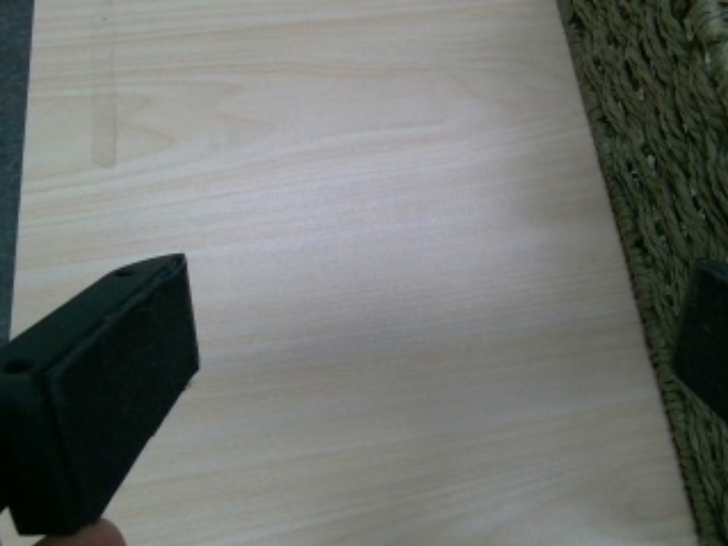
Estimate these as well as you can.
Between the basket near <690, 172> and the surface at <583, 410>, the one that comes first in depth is the basket near <690, 172>.
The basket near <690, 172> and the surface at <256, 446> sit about 170 millimeters from each other.
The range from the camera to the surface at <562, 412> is 174 millimeters.
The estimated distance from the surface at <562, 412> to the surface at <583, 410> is 8 millimeters.
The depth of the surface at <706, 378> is 80 millimeters.
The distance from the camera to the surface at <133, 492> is 171 millimeters.
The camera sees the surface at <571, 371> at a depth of 179 millimeters.
